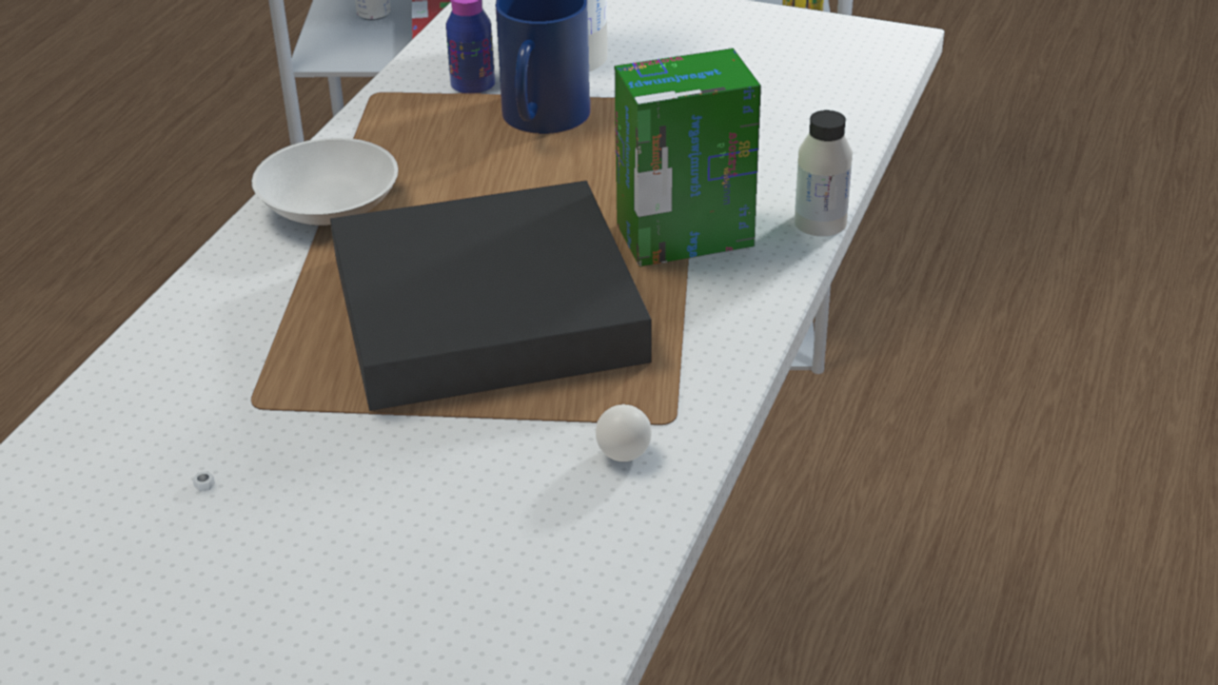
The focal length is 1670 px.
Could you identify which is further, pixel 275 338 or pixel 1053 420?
pixel 1053 420

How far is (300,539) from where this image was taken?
113.0 centimetres

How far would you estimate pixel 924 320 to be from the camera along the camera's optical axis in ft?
9.42

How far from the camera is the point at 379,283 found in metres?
1.29

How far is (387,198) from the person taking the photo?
57.71 inches

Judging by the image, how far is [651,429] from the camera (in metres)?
1.18

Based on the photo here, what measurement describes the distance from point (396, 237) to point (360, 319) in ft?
0.36

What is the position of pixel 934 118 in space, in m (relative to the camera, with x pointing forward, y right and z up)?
(3.419, 0.666, 0.458)

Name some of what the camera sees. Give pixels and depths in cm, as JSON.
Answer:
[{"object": "nut", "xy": [203, 478], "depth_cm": 117.7}, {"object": "bottle", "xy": [470, 48], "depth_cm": 158.3}]

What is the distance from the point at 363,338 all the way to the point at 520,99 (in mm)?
347

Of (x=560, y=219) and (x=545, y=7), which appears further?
(x=545, y=7)

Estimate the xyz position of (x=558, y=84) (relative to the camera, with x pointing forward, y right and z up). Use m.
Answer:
(1.521, -0.046, 0.235)

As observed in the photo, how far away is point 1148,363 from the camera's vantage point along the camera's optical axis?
9.075 feet

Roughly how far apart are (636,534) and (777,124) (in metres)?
0.56

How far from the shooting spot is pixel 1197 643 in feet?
7.47

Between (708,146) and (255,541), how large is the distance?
47.1 cm

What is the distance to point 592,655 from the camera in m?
1.04

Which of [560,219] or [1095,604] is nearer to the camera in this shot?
[560,219]
